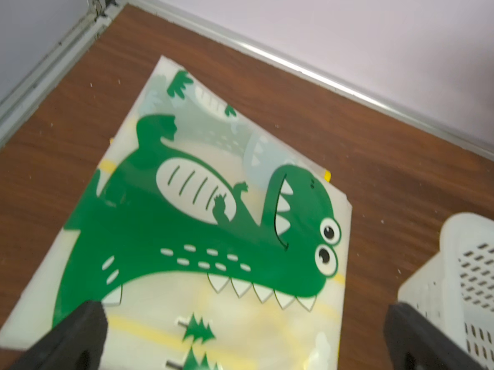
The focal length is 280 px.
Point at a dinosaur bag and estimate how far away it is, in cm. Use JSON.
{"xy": [203, 237], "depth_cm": 21.7}
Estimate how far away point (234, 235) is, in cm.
22.9
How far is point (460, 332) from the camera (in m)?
0.18
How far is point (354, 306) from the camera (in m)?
0.28
